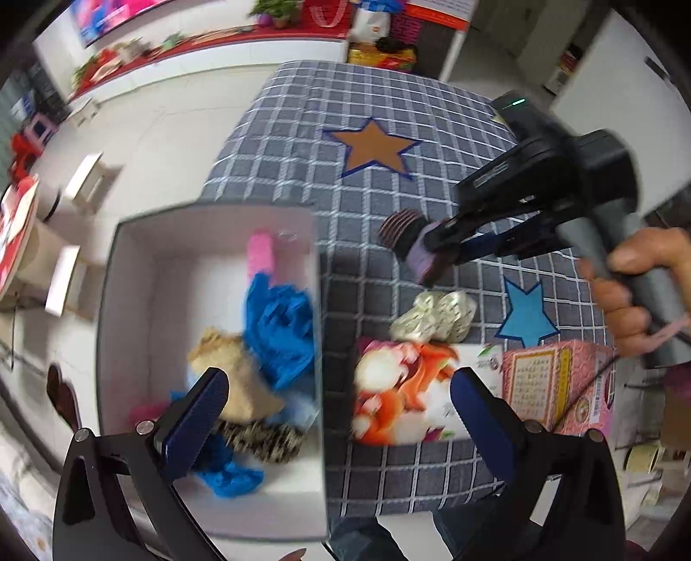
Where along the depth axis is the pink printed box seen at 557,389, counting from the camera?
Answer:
0.154m
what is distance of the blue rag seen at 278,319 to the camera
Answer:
0.211m
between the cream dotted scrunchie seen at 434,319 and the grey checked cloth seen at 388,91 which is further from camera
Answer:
the grey checked cloth
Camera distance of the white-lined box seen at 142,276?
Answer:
0.242m
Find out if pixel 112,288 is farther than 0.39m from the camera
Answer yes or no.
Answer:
no
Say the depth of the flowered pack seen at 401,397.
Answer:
0.208m
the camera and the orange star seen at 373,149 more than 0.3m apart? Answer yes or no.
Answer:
yes
